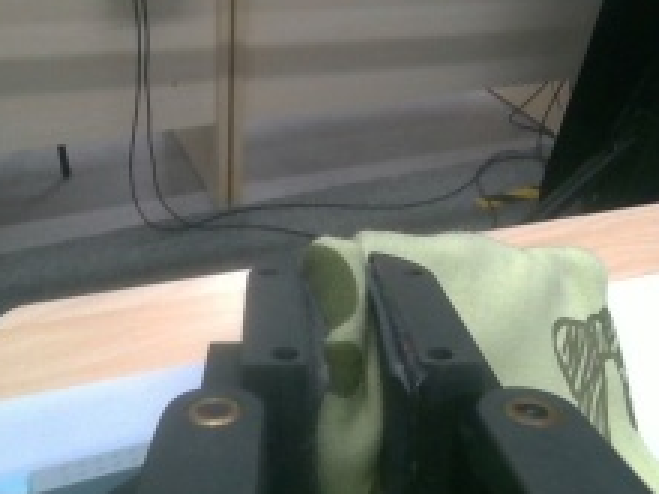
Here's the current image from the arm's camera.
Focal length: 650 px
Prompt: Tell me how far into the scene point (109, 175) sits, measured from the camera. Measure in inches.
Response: 66.8 inches.

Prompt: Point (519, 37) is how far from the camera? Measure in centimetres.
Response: 177.0 centimetres.

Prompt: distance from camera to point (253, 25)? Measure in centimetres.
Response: 140.6 centimetres.

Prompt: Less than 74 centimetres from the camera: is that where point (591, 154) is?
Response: No.

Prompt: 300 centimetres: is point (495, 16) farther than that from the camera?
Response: No.

